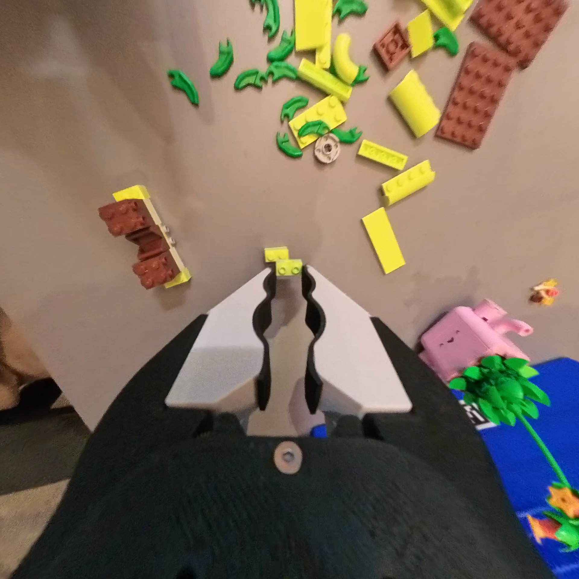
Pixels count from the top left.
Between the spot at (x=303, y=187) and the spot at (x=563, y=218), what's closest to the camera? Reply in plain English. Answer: I'd say the spot at (x=303, y=187).
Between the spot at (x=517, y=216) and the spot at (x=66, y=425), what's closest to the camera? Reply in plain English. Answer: I'd say the spot at (x=517, y=216).
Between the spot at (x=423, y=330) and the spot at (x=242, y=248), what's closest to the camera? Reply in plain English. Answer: I'd say the spot at (x=242, y=248).
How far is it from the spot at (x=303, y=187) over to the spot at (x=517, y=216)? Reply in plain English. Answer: roughly 6.5 in
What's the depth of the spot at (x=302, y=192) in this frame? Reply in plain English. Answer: The camera is 6.5 in from the spot at (x=302, y=192).
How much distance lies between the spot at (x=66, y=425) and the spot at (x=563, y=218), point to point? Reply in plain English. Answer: About 18.7 in.
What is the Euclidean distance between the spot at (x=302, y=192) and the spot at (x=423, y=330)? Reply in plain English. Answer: I'd say 6.2 in.
